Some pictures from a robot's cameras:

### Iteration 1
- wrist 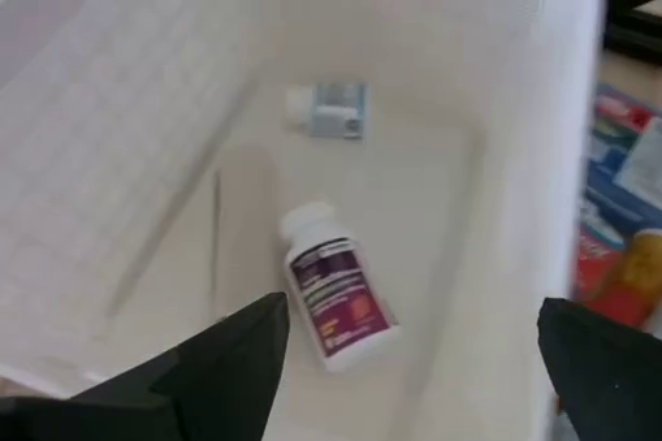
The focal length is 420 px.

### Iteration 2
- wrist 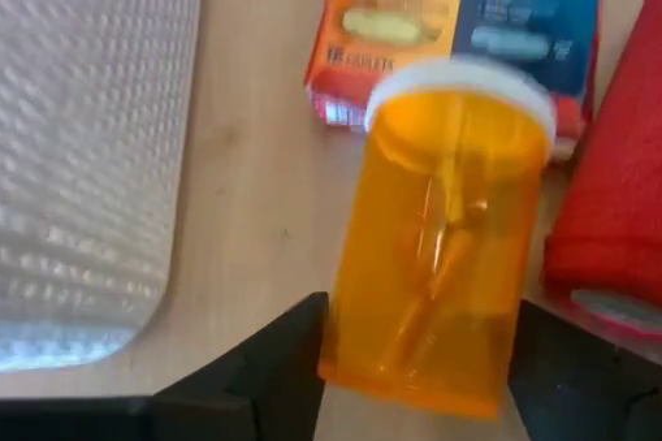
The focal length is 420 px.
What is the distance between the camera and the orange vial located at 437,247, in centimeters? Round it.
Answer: 9cm
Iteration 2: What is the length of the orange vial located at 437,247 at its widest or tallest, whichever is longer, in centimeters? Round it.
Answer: 7cm
